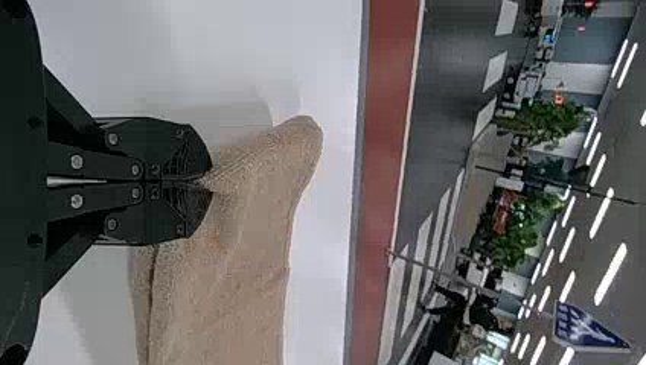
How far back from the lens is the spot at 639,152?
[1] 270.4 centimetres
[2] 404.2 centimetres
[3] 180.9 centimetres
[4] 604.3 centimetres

4

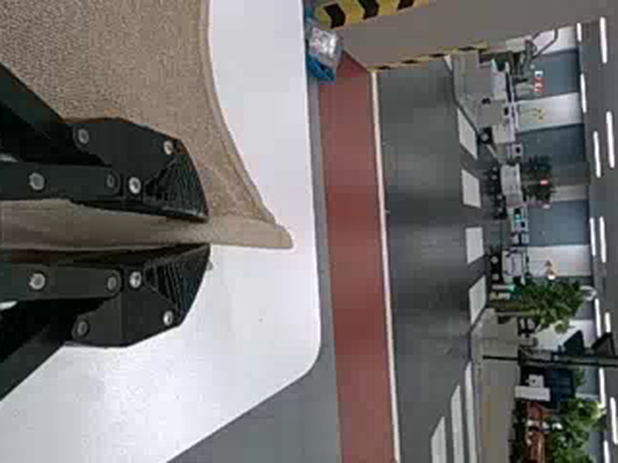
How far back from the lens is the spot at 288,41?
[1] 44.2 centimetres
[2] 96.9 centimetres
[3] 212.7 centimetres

1

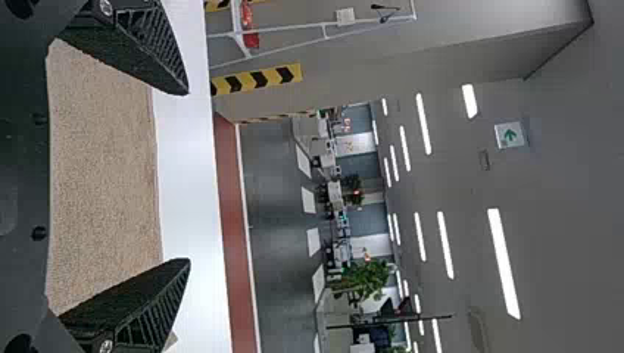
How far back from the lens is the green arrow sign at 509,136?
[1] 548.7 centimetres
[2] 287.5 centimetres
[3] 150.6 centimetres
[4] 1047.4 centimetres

2

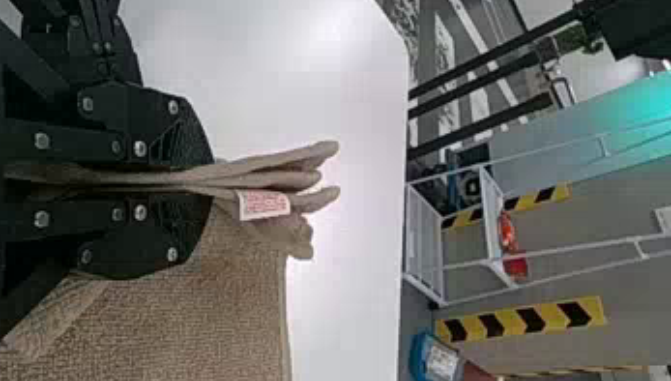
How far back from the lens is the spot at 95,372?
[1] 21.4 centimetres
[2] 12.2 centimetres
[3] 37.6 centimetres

1

